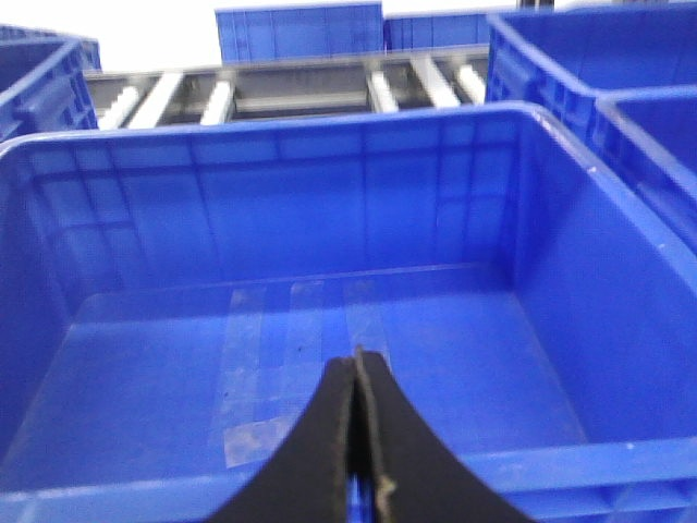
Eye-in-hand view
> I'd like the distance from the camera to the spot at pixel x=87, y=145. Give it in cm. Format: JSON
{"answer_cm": 40.9}
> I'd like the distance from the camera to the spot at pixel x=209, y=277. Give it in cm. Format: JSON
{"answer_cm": 48.7}
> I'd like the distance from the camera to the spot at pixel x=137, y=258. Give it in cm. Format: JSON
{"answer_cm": 47.1}
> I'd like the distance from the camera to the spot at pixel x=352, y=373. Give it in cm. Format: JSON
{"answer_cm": 10.3}
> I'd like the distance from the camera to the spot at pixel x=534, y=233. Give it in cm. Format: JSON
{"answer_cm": 41.6}
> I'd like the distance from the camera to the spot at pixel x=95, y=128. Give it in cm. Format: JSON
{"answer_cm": 68.2}
